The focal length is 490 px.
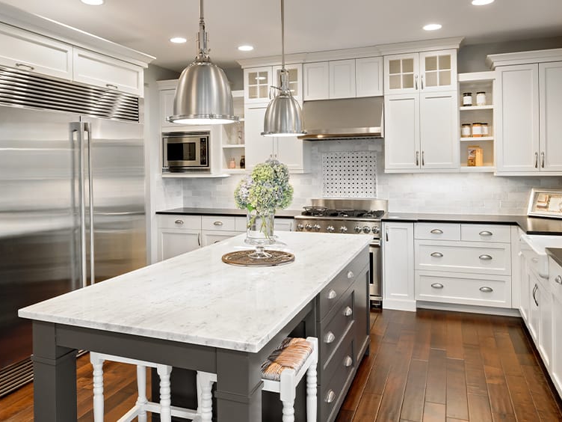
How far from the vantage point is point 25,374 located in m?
3.20

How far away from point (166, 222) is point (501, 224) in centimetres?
363

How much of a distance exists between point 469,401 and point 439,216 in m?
2.40

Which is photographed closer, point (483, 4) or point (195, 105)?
point (195, 105)

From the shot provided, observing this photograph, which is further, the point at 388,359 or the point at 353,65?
the point at 353,65

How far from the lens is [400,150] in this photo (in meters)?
5.11

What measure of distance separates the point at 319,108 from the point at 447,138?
1.36 m

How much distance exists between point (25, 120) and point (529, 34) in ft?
14.9

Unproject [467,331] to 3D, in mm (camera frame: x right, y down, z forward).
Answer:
(1600, 1037, 4245)

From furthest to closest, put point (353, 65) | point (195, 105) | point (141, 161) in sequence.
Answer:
point (353, 65)
point (141, 161)
point (195, 105)

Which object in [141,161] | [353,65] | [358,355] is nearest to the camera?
[358,355]

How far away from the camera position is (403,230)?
4.87m

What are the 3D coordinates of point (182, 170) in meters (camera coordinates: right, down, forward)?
(-1.19, -0.48, 5.85)

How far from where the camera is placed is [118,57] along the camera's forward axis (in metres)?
4.13

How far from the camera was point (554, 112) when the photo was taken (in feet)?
15.3

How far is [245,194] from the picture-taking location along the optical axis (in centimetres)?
260

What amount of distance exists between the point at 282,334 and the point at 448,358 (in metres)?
2.32

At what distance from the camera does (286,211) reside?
18.9 ft

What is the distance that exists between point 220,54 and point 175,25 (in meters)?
1.13

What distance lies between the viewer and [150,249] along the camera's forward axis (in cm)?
589

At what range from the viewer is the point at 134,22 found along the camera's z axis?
4.16 meters

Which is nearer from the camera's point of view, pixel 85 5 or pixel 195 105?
pixel 195 105

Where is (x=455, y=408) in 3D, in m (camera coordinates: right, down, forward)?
(1.02, 1.15, 2.88)
